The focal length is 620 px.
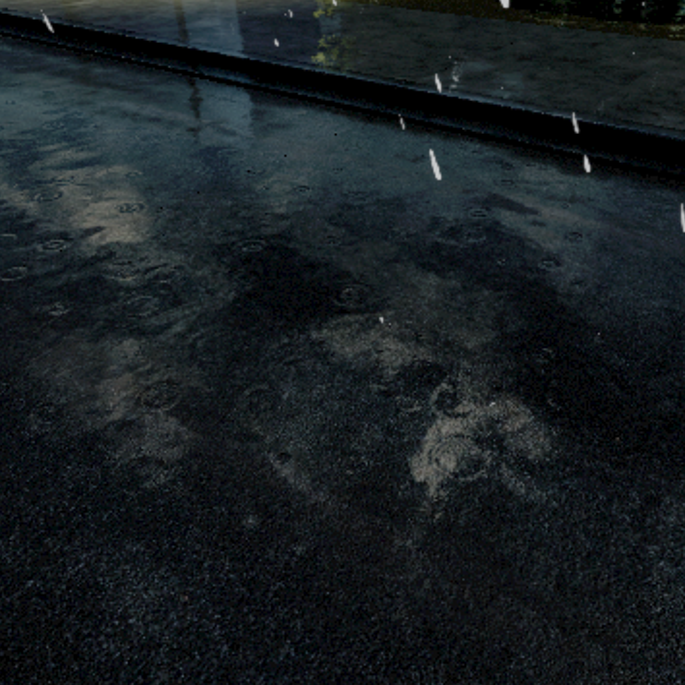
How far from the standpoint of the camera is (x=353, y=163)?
6.66 m

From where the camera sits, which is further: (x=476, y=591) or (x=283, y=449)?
(x=283, y=449)

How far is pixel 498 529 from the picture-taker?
2807 mm

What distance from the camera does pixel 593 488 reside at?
2963 mm

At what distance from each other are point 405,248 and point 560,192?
6.33ft

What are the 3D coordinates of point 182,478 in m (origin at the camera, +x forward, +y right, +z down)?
(3.17, -0.79, 0.69)

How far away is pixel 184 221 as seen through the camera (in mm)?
5620

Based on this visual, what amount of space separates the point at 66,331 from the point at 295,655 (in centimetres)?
280

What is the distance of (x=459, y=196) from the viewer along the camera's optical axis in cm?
589

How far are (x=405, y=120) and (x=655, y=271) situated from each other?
13.6 feet

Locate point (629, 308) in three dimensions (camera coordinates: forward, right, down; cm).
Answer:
(423, 205, -24)

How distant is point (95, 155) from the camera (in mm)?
7038

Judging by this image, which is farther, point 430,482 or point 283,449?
point 283,449

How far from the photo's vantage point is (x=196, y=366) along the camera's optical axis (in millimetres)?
3919

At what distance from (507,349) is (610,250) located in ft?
5.62

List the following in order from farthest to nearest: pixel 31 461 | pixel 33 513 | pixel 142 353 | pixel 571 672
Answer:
pixel 142 353, pixel 31 461, pixel 33 513, pixel 571 672

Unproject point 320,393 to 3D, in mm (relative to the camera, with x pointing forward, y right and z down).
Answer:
(3652, -115, 306)

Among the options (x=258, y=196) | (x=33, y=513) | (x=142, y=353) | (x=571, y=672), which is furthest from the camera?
(x=258, y=196)

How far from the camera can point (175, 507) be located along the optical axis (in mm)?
3028

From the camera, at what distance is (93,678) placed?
2390 mm

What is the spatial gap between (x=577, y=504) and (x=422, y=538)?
2.58ft

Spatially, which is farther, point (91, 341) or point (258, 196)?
point (258, 196)

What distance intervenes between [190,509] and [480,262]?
296 cm
